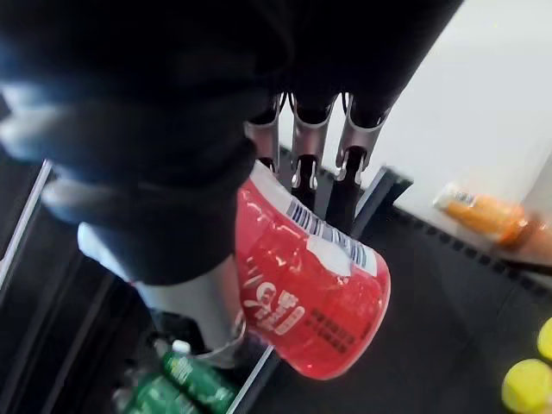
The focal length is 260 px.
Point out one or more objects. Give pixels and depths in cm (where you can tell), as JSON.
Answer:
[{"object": "gum tub", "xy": [314, 302], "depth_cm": 9.1}, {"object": "orange bottle", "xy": [484, 216]}]

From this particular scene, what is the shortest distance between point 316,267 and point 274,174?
9.0cm

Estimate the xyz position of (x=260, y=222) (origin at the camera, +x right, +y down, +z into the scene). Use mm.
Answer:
(-3, 2, 91)

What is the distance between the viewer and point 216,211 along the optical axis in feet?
0.202

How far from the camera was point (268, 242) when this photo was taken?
9.1 cm

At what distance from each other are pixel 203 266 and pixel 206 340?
0.026 metres

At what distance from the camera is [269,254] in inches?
3.54

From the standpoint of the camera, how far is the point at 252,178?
9.6 cm

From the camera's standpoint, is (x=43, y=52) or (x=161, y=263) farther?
(x=161, y=263)

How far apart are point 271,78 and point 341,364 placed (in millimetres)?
98

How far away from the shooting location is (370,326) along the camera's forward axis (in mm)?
95

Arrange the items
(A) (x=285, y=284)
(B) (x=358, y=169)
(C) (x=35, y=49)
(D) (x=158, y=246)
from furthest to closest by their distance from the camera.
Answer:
(B) (x=358, y=169) > (A) (x=285, y=284) > (D) (x=158, y=246) > (C) (x=35, y=49)

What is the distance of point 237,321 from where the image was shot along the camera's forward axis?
8.3 centimetres

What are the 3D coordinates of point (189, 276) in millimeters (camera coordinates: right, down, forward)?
(-21, 16, 69)

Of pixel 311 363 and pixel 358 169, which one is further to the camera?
pixel 358 169

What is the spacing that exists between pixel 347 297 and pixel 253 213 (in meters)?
0.045

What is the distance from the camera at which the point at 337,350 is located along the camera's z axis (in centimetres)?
9.4

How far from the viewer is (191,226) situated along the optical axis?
0.200 ft
